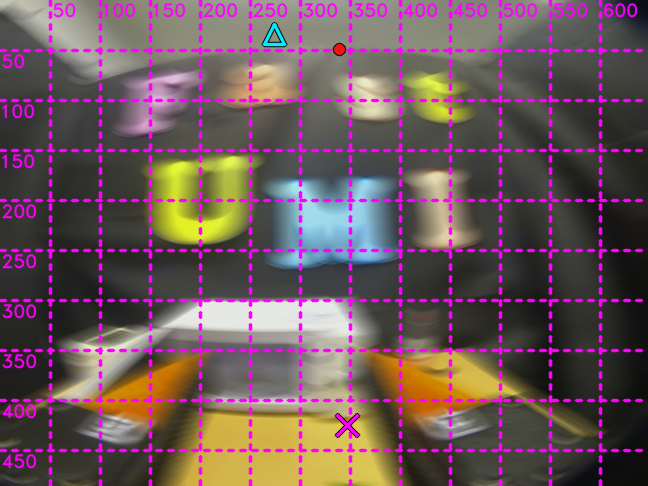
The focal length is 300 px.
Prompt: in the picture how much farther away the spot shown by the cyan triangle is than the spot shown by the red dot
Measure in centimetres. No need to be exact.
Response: 78 centimeters.

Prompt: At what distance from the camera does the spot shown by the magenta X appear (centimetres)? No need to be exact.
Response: 48 centimeters.

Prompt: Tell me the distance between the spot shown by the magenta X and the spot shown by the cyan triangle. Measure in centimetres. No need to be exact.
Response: 266 centimeters.

